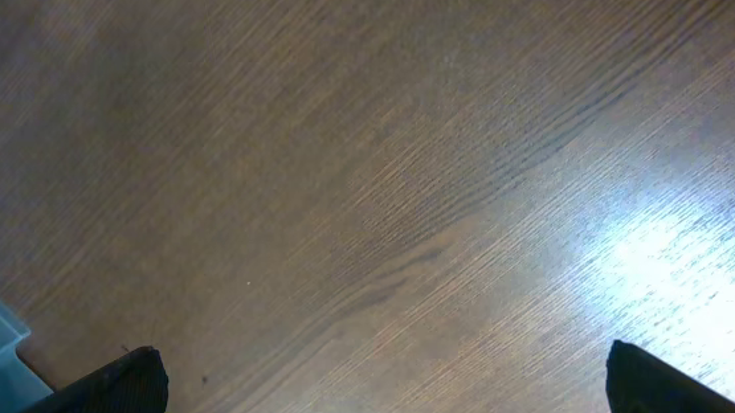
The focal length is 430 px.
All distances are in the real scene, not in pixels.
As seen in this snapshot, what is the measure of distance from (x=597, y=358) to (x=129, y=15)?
1.363 feet

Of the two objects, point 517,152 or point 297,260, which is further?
point 297,260

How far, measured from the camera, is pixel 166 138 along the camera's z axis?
0.308 meters

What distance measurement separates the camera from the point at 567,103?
0.941 ft

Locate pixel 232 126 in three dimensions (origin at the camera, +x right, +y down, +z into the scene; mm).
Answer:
(-95, -56, 304)

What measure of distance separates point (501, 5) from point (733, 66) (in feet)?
0.510

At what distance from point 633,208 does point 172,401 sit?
380mm

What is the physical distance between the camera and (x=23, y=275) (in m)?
0.333

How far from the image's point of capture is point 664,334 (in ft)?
1.012

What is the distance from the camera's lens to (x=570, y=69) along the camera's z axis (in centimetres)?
28.3

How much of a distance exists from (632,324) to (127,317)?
382mm

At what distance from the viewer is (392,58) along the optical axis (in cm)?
29.0

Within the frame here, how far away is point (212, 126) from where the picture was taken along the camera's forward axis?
305 mm

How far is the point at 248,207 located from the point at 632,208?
0.889 feet

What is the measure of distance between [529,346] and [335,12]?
0.274 meters

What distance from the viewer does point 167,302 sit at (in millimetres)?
329

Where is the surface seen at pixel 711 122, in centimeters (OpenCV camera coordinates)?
(22.9, -5.6, 28.3)

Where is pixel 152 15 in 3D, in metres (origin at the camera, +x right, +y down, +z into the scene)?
(-0.147, -0.131, 0.295)

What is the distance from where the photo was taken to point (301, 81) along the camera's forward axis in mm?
296

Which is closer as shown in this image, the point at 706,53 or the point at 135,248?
the point at 706,53
